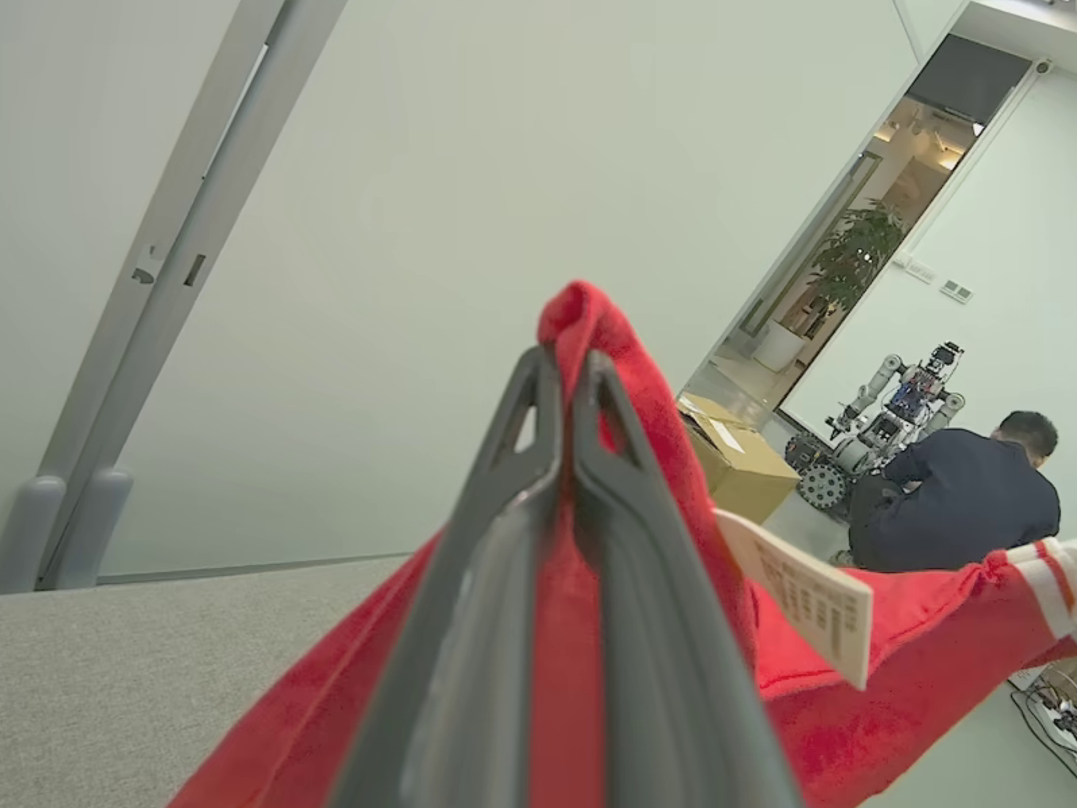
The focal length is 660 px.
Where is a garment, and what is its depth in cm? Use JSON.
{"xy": [979, 509], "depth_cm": 207.7}
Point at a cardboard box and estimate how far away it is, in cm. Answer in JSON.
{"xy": [751, 479], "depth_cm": 140.2}
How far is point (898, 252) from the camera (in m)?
3.704
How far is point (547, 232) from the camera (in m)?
0.862
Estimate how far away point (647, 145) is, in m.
0.886
